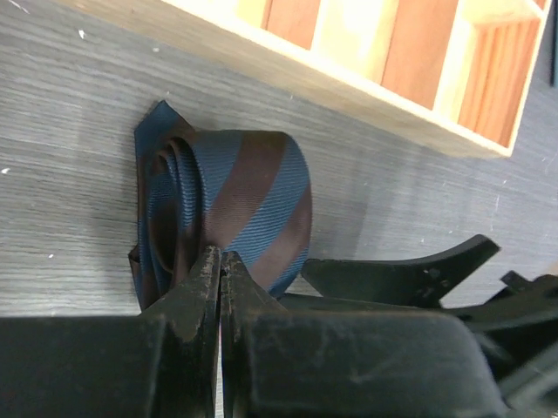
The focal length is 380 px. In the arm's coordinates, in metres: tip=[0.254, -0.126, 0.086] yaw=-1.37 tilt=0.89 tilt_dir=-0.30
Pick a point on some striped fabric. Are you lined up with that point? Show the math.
Striped fabric: at (223, 178)
Going straight down, the gripper lands at: (154, 230)
Gap right in the image ≈ 0.006 m
Gap up in the image ≈ 0.030 m
Image right, in the arm's axes = (cos(yaw), sin(yaw)) = (cos(-1.37), sin(-1.37)) = (0.199, -0.980)
Image up, in the arm's axes = (-sin(yaw), cos(yaw)) = (0.980, 0.199)
Move = gap right * image right + gap up * image up = 0.006 * (0.199, -0.980) + 0.030 * (0.980, 0.199) = (0.031, 0.000) m
New position = tip + move = (0.254, -0.126) + (0.031, 0.000) = (0.285, -0.126) m
Distance to move = sqrt(0.031^2 + 0.000^2) = 0.031 m
Lined up (within 0.02 m)? 0.031 >= 0.02, so no
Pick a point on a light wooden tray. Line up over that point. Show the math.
Light wooden tray: at (416, 64)
Going straight down, the gripper lands at: (154, 230)
Gap right in the image ≈ 0.173 m
Gap up in the image ≈ 0.105 m
Image right, in the arm's axes = (cos(yaw), sin(yaw)) = (cos(-1.37), sin(-1.37)) = (0.199, -0.980)
Image up, in the arm's axes = (-sin(yaw), cos(yaw)) = (0.980, 0.199)
Move = gap right * image right + gap up * image up = 0.173 * (0.199, -0.980) + 0.105 * (0.980, 0.199) = (0.137, -0.149) m
New position = tip + move = (0.254, -0.126) + (0.137, -0.149) = (0.391, -0.275) m
Distance to move = sqrt(0.137^2 + (-0.149)^2) = 0.202 m
Lined up already (within 0.02 m)? 0.202 >= 0.02, so no
